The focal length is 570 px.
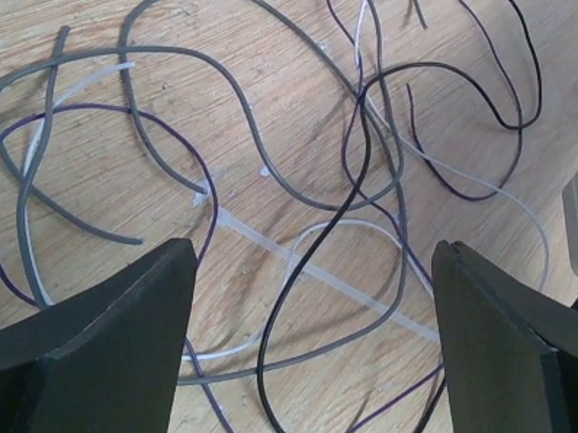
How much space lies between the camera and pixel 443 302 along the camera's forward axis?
0.13 meters

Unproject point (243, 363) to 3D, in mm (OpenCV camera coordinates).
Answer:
(-20, 63, 249)

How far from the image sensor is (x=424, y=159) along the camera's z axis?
34.1cm

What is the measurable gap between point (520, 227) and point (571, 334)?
305 mm

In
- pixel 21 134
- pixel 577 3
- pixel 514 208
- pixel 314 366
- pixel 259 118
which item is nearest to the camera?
pixel 21 134

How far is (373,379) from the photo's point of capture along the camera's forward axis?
27.9cm

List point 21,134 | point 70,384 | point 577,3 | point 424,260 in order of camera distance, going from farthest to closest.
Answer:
point 577,3, point 424,260, point 21,134, point 70,384

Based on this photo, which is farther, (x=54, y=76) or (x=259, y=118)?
(x=259, y=118)

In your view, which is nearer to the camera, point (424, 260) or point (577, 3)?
point (424, 260)

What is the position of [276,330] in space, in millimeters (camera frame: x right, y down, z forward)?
(-5, 52, 262)

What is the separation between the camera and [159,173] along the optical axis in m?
0.26

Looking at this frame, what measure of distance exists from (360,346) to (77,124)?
0.17 m

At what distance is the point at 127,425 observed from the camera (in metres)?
0.10

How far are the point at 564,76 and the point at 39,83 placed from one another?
394mm

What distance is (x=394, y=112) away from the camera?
34.0 cm

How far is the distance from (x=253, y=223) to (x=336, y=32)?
137 mm

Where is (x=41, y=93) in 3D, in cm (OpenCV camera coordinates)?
(-10.4, -5.1, 23.9)

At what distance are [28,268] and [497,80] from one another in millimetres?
331

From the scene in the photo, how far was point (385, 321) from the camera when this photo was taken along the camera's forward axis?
0.961 feet

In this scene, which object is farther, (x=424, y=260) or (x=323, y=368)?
(x=424, y=260)

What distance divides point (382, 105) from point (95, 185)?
0.18 metres

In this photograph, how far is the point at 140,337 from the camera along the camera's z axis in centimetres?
10.6

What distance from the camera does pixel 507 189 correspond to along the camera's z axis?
37.2 centimetres
